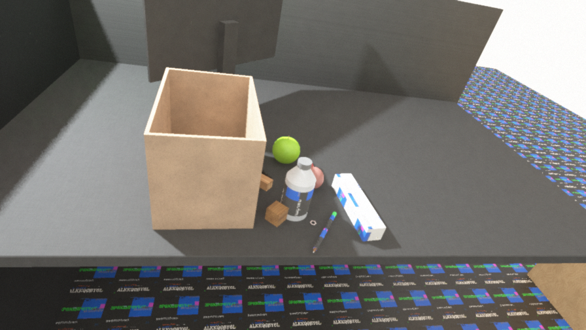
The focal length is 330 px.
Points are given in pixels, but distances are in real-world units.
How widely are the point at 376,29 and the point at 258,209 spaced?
3.202 ft

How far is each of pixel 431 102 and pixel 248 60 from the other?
89.8cm

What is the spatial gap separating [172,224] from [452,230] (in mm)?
654

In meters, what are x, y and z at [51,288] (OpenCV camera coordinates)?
(-0.832, 0.426, 1.141)

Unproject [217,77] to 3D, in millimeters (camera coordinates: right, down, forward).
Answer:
(-182, -211, 798)

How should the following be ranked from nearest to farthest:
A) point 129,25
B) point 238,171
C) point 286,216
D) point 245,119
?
point 238,171
point 286,216
point 245,119
point 129,25

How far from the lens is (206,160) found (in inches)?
22.97

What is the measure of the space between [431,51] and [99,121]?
1306mm

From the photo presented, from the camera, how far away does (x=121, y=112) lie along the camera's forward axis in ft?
3.246

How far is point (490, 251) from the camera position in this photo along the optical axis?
778mm

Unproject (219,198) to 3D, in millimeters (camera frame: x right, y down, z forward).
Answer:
(-142, 64, 640)

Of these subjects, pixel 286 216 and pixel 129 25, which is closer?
pixel 286 216

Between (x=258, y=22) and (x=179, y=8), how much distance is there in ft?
1.029

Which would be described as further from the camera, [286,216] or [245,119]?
[245,119]

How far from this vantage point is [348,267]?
5.329 feet

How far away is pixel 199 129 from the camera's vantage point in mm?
872

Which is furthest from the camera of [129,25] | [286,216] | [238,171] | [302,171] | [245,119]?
[129,25]

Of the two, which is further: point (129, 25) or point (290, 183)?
point (129, 25)

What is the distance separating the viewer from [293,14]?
1.268m

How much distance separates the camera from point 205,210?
65.2 cm

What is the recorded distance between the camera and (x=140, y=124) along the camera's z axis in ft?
3.137

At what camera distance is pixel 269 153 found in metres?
0.952

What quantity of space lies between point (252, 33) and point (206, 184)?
2.210 ft
